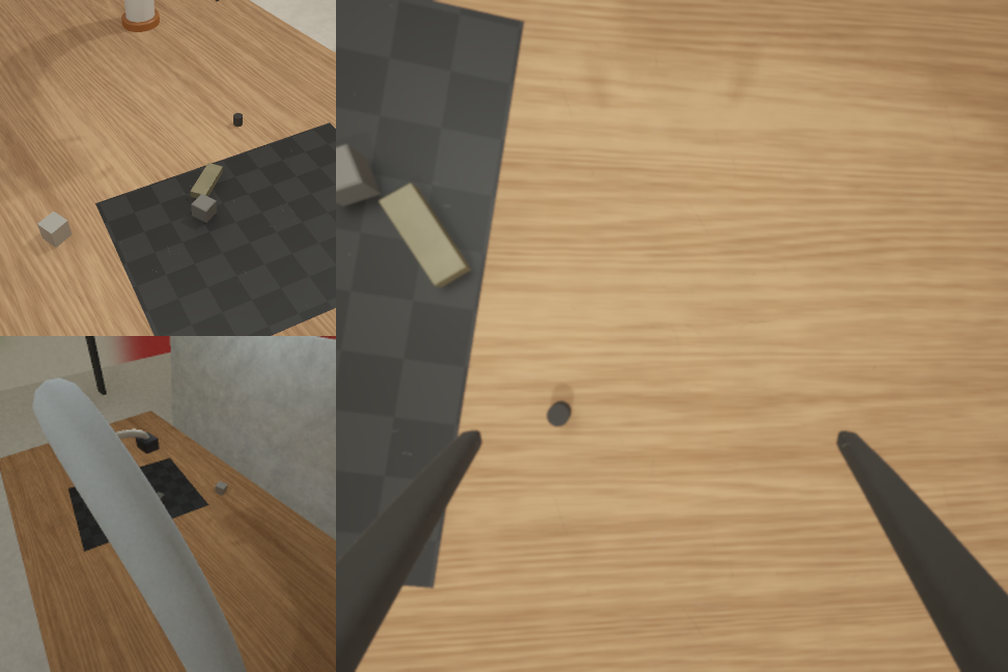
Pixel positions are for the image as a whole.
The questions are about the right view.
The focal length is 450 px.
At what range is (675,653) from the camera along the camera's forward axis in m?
0.37

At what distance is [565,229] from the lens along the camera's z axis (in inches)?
14.00

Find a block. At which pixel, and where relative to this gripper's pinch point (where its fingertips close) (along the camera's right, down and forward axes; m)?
(424, 235), offset (-0.180, -0.098, 0.223)

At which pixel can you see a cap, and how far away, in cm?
(559, 413), 33.6 cm

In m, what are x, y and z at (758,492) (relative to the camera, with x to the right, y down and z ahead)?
(0.073, 0.131, 0.376)

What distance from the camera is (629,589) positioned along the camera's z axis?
36.1 centimetres

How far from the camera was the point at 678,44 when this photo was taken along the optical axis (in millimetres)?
368

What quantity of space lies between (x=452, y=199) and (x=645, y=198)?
15.0cm

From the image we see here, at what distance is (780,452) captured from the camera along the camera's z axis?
1.242ft

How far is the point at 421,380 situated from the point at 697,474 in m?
0.23

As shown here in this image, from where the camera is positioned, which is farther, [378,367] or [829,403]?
[829,403]

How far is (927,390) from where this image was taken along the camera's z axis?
396 millimetres

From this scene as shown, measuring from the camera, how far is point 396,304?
0.34m

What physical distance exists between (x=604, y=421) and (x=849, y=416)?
0.21 metres

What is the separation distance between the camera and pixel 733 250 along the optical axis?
1.226ft

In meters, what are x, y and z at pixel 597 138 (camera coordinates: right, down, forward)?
(-0.059, -0.159, 0.359)

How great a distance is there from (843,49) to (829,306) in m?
0.22

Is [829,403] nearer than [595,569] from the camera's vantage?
No
